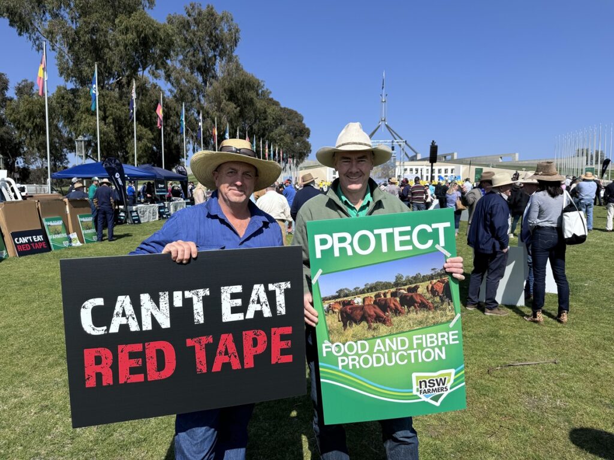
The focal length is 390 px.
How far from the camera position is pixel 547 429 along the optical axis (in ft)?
9.66

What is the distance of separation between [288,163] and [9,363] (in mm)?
63250

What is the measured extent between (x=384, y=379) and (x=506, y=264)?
4602mm

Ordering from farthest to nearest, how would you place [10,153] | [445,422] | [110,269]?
[10,153] > [445,422] > [110,269]

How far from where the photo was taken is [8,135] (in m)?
43.7

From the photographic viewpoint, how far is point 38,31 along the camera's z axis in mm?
27531

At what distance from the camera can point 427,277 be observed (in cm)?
189

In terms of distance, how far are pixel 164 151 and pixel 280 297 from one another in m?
34.5

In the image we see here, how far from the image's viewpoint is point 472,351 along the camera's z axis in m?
4.30

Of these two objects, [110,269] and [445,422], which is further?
[445,422]

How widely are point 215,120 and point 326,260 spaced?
37.0 meters

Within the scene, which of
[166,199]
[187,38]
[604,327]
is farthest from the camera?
[187,38]

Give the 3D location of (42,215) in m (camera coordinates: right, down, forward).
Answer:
(-7.10, -0.40, 10.57)

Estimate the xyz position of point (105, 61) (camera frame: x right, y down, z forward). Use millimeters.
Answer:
(-14186, -11860, 27719)

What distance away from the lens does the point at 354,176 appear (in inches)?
87.0

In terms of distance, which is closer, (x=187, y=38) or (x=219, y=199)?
(x=219, y=199)

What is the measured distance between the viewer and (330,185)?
2385 mm

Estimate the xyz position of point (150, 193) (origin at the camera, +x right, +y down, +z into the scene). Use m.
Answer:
(-10.16, -2.36, 25.56)

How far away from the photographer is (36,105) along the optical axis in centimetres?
2744

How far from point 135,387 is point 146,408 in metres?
0.10

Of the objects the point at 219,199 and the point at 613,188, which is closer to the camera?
the point at 219,199

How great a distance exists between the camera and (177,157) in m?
35.2

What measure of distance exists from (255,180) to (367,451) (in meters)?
2.02
